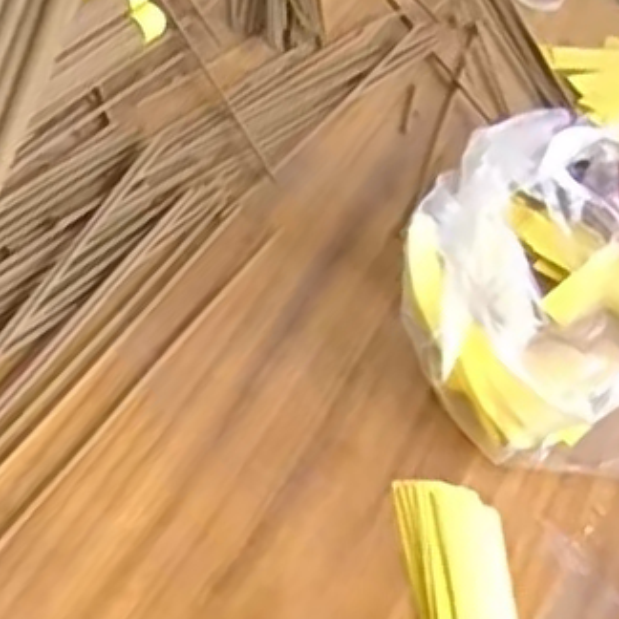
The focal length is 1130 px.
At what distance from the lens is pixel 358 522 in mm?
516

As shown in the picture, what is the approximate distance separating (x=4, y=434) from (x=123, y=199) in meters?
0.164

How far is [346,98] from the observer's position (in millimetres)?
726

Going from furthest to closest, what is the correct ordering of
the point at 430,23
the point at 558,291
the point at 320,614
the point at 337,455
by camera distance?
the point at 430,23 → the point at 558,291 → the point at 337,455 → the point at 320,614

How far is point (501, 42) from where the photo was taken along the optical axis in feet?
2.648

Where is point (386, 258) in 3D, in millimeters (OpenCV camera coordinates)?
(44, -29, 639)

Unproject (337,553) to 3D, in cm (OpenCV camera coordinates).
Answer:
(1.2, 10.9, 50.4)

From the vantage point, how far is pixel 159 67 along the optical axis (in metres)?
0.714

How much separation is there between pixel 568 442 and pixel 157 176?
268 millimetres

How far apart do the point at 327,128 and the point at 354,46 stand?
91 millimetres

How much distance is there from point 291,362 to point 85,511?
5.26 inches

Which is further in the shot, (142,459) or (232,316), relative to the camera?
(232,316)

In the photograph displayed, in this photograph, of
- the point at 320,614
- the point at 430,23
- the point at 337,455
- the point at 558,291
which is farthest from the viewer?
the point at 430,23

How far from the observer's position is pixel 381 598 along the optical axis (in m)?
0.492

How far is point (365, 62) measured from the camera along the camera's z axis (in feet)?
2.475

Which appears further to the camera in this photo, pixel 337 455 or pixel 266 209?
pixel 266 209

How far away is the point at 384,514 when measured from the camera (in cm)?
52.0

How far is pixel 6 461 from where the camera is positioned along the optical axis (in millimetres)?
505

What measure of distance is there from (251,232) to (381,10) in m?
0.253

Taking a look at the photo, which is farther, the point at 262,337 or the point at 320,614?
the point at 262,337

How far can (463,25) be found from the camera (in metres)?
0.804

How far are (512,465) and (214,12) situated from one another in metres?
0.395

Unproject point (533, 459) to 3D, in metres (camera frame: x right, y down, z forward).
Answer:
(0.110, 0.073, 0.553)
